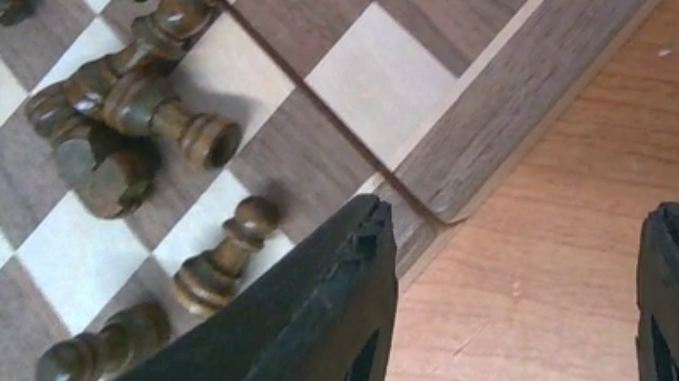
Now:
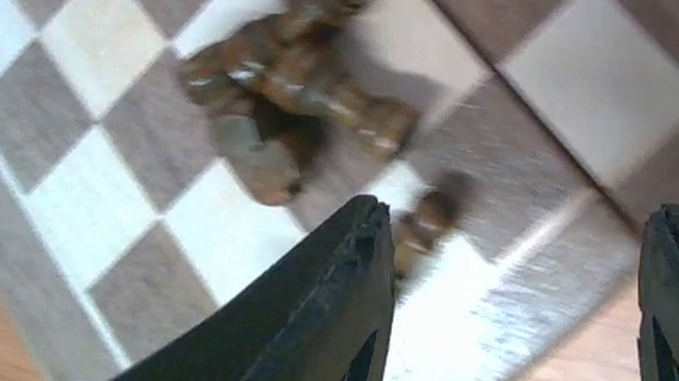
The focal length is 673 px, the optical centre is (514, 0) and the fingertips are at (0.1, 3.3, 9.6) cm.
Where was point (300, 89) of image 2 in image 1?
[129, 111]
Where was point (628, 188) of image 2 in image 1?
[409, 169]
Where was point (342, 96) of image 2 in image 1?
[166, 114]
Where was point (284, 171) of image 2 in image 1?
[118, 185]
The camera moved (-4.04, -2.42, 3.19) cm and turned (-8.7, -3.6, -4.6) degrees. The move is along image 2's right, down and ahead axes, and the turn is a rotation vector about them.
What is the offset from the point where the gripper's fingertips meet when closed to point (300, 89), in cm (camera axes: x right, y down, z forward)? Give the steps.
In image 1: (129, 111)
Lens distortion: small
Corrected for the turn = (129, 111) rotated by (8.7, 3.6, 4.6) degrees = (183, -22)
Disparity in x = 183 - 300 = -117 px
Pixels from centre = 183 - 514 = -331 px
Depth = (focal length × move right - pixels from centre × move ahead) / disparity = (673 × (-4.04) - (-331) × 3.19) / (-117) = (-2718.92 - (-1055.89)) / (-117) = -1663.03 / (-117) = 14.2 cm
Right of the camera = (x - centre x) × depth / focal length = (300 - 514) × 14.2 / 673 = -4.5 cm
Down from the camera = (y - centre y) × depth / focal length = (89 - 0) × 14.2 / 673 = 1.9 cm
From the fingertips = (right, down, depth) - fingertips = (-4.5, 1.9, 14.2) - (0.1, 3.3, 9.6) = (-4.6, -1.4, 4.6) cm
Is that point where the fingertips would close? no
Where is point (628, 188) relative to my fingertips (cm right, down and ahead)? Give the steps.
In image 1: (409, 169)
Lens distortion: small
Corrected for the turn = (409, 169) rotated by (8.7, 3.6, 4.6) degrees = (445, 56)
Disparity in x = 445 - 628 = -183 px
Pixels from centre = 445 - 514 = -69 px
Depth = (focal length × move right - pixels from centre × move ahead) / disparity = (673 × (-4.04) - (-69) × 3.19) / (-183) = (-2718.92 - (-220.11)) / (-183) = -2498.81 / (-183) = 13.7 cm
Right of the camera = (x - centre x) × depth / focal length = (628 - 514) × 13.7 / 673 = 2.3 cm
Down from the camera = (y - centre y) × depth / focal length = (188 - 0) × 13.7 / 673 = 3.8 cm
From the fingertips = (right, down, depth) - fingertips = (2.3, 3.8, 13.7) - (0.1, 3.3, 9.6) = (2.2, 0.5, 4.1) cm
Is that point where the fingertips would close? no
